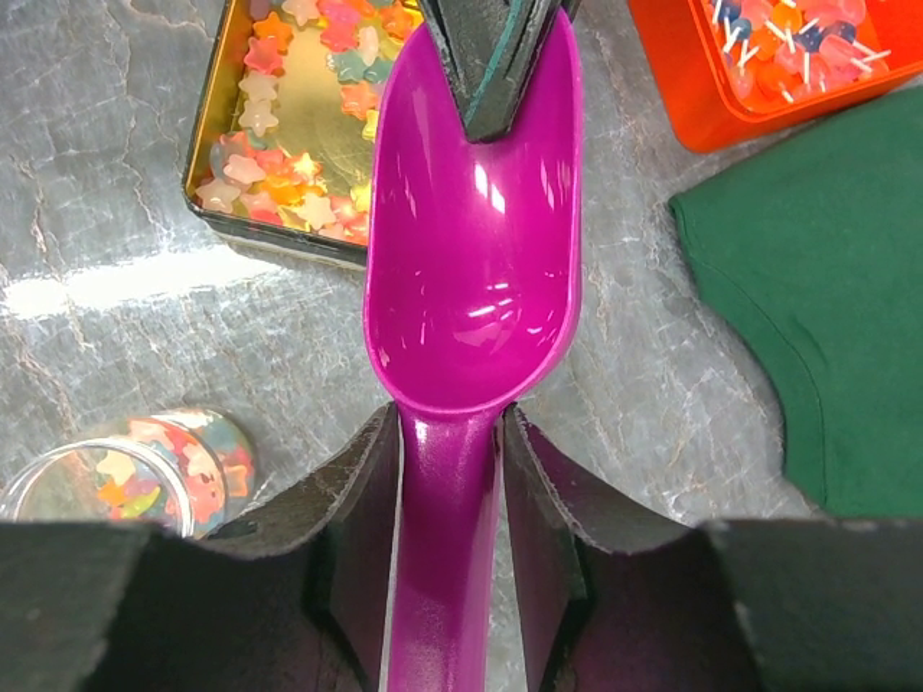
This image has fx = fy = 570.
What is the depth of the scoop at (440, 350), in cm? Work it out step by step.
True size ≈ 5.1 cm
Edge pixels: (368, 350), (564, 352)
Size in the image = sqrt((564 - 368)^2 + (352 - 350)^2) = 196 px
Distance = focal length * true size / size in the image = 570 * 5.1 / 196 = 14.8 cm
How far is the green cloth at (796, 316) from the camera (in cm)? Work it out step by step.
True size ≈ 23.6 cm
Edge pixels: (796, 136), (796, 485)
Size in the image = 485 - 136 = 349 px
Distance = focal length * true size / size in the image = 570 * 23.6 / 349 = 38.5 cm
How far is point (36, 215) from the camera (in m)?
0.31
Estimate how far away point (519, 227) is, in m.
0.16
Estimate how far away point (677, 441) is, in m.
0.37
